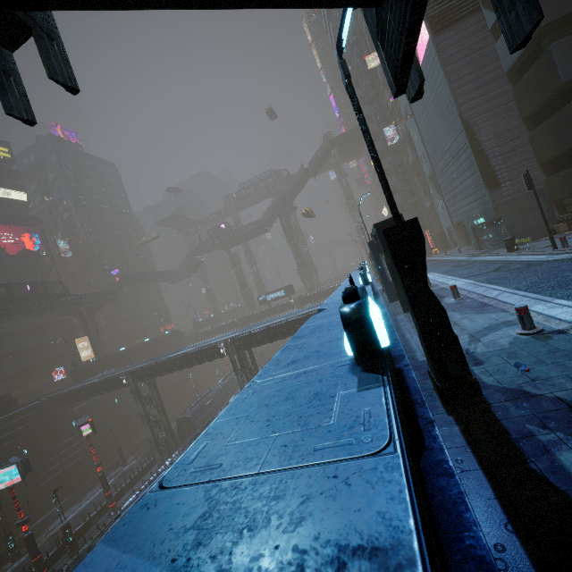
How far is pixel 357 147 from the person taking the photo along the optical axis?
62.8 metres

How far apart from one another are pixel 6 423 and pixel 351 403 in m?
45.7

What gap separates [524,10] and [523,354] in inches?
204

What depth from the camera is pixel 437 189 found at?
3344 cm

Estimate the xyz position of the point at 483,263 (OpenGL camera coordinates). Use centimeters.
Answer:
(1195, 138, -1734)

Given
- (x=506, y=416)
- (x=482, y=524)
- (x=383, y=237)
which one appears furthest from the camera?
(x=383, y=237)

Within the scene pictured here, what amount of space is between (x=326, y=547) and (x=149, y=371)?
119ft

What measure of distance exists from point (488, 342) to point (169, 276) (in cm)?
6830

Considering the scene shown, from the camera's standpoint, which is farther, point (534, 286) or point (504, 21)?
point (534, 286)

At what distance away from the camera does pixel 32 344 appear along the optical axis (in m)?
45.6

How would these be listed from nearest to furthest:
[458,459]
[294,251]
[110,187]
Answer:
[458,459]
[294,251]
[110,187]

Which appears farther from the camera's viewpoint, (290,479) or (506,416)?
(506,416)

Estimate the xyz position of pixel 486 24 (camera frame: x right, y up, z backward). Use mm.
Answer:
(12672, 16510, -18062)

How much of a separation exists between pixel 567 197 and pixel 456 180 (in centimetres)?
797

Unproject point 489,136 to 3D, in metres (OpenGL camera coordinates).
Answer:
(13.20, 9.72, -18.56)

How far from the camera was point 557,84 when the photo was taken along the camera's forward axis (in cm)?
1464

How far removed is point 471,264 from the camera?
18641mm

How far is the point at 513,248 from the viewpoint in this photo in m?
17.1

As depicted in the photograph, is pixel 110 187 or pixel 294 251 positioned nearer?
pixel 294 251

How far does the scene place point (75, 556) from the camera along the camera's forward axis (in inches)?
874

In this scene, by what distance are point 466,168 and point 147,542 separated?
25.7 metres

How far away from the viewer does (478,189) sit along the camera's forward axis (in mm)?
20078

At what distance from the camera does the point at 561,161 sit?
16.8 meters
